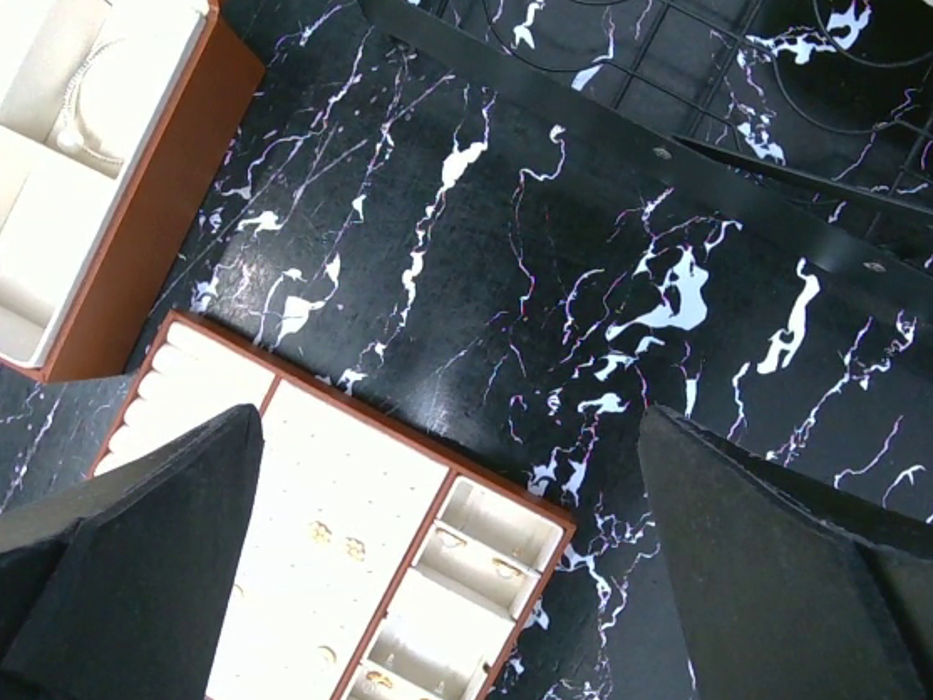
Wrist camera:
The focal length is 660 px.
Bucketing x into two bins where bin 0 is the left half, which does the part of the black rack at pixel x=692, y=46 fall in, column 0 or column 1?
column 1

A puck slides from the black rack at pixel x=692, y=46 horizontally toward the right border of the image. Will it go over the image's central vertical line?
no

